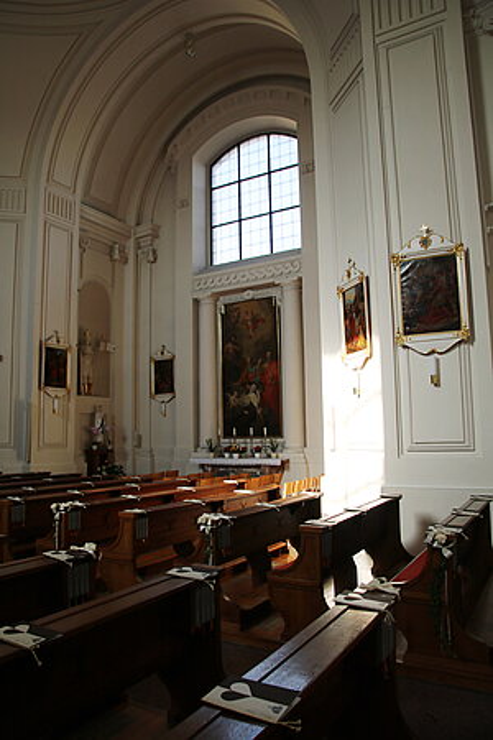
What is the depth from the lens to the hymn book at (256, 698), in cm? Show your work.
Edges: (211, 689), (292, 710)
Actual size across the view ≈ 21.1 cm
Size in pixels = √((292 - 211)² + (710 - 689)²) = 84 px
Focal length ≈ 560 px
Depth = focal length × actual size / size in pixels = 560 × 21.1 / 84 = 140.7 cm
